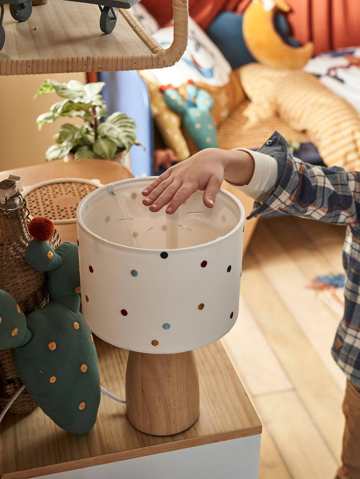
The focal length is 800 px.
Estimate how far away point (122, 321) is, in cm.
105.5
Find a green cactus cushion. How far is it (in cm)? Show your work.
Pixel: (195, 114)
Endpoints: (174, 88), (214, 147)
Apparent size = sqrt((214 - 174)^2 + (147 - 88)^2) = 71 px
Physical size ≈ 21.8 cm
Distance = focal length * physical size / apparent size = 800 * 21.8 / 71 = 245.6 cm
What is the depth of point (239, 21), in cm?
277.4
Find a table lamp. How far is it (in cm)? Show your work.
Pixel: (159, 292)
Endpoints: (152, 177), (167, 434)
Apparent size = sqrt((167 - 152)^2 + (434 - 177)^2) = 257 px
Physical size ≈ 34.6 cm
Distance = focal length * physical size / apparent size = 800 * 34.6 / 257 = 107.7 cm
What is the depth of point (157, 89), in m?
2.378
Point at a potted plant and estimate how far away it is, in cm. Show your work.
Pixel: (92, 127)
Endpoints: (39, 89), (129, 156)
Apparent size = sqrt((129 - 39)^2 + (156 - 89)^2) = 112 px
Physical size ≈ 26.3 cm
Distance = focal length * physical size / apparent size = 800 * 26.3 / 112 = 187.9 cm
